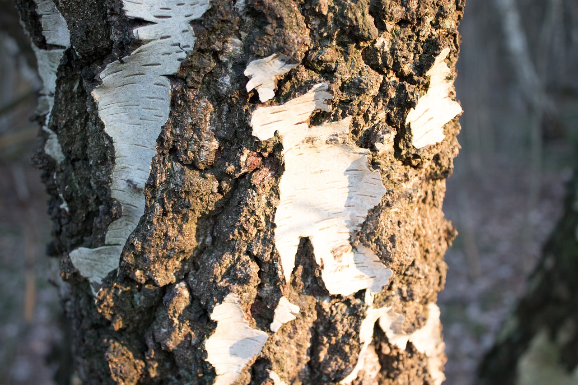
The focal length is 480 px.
Question: the depth at the cream colored bark flake at x=323, y=194?
1) 24.4 cm 2) 17.3 cm 3) 12.2 cm 4) 34.4 cm
Answer: 4) 34.4 cm

Question: What's the range from the camera to point x=238, y=96?
1) 32.0 cm 2) 117.9 cm 3) 61.4 cm
Answer: 1) 32.0 cm

Question: distance from camera to point x=271, y=310?
1) 54.0 cm 2) 15.5 cm 3) 35.6 cm 4) 23.4 cm
Answer: 3) 35.6 cm

Question: Estimate the camera's range to point x=320, y=282.
1) 35.5 cm 2) 16.7 cm
Answer: 1) 35.5 cm

Question: How far is point x=238, y=96 to the cream colored bark flake at x=323, y=194?
1) 9.1 cm 2) 17.8 cm 3) 2.4 cm 4) 4.7 cm
Answer: 1) 9.1 cm

Question: Need depth of point x=435, y=126 from the camera.
1) 35.8 cm 2) 68.4 cm
Answer: 1) 35.8 cm

